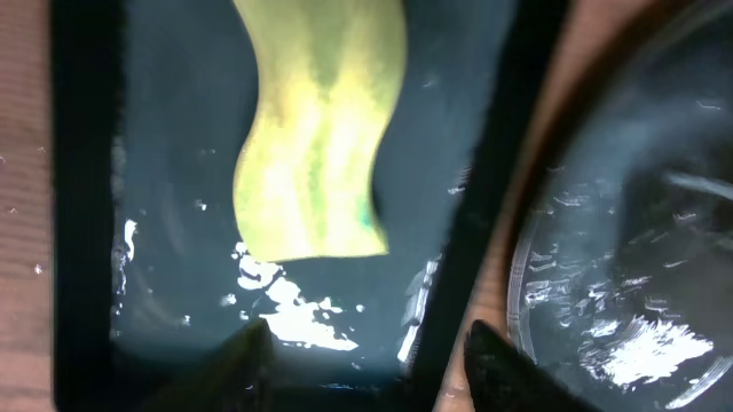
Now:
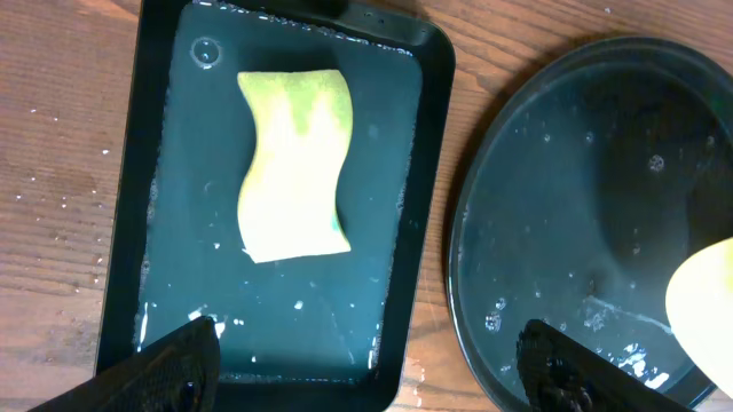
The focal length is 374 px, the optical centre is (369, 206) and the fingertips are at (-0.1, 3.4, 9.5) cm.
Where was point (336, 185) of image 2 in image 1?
[371, 162]
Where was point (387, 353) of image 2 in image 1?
[425, 362]
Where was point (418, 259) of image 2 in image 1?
[478, 264]
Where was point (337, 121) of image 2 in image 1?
[380, 65]
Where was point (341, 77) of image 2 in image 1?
out of view
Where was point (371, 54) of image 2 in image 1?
out of view
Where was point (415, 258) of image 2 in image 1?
[473, 262]
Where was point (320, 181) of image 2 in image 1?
[347, 158]
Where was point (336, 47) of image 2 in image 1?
out of view
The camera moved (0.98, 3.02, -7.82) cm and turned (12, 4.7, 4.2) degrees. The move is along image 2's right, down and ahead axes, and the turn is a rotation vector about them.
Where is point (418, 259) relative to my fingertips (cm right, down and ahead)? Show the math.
In image 1: (478, 264)
Lens distortion: small
Without the rotation = (478, 264) rotated by (-12, -4.7, -4.2) degrees = (457, 338)
Shift in y = 338 - 259 = 79 px
Pixels from centre = 338 - 206 = 132 px
Depth = (focal length * move down - pixels from centre * move ahead) / shift = (374 * 3.02 - 132 * (-7.82)) / 79 = (1129.48 - (-1032.24)) / 79 = 2161.72 / 79 = 27.4 cm
Right of the camera = (x - centre x) * depth / focal length = (418 - 369) * 27.4 / 374 = 3.6 cm
Down from the camera = (y - centre y) * depth / focal length = (259 - 206) * 27.4 / 374 = 3.9 cm
Offset = (right, down, depth) - fingertips = (3.6, 3.9, 27.4) - (-0.1, 3.4, 9.5) = (3.7, 0.5, 17.9) cm
Between the fingers? no
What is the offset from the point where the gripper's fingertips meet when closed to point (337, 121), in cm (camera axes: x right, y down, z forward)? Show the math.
In image 1: (380, 65)
Lens distortion: small
Without the rotation = (380, 65) rotated by (-12, -4.7, -4.2) degrees = (342, 150)
Shift in y = 150 - 121 = 29 px
Pixels from centre = 150 - 206 = -56 px
Depth = (focal length * move down - pixels from centre * move ahead) / shift = (374 * 3.02 - (-56) * (-7.82)) / 29 = (1129.48 - 437.92) / 29 = 691.56 / 29 = 23.8 cm
Right of the camera = (x - centre x) * depth / focal length = (337 - 369) * 23.8 / 374 = -2.0 cm
Down from the camera = (y - centre y) * depth / focal length = (121 - 206) * 23.8 / 374 = -5.4 cm
Offset = (right, down, depth) - fingertips = (-2.0, -5.4, 23.8) - (-0.1, 3.4, 9.5) = (-1.9, -8.8, 14.3) cm
Between the fingers? no
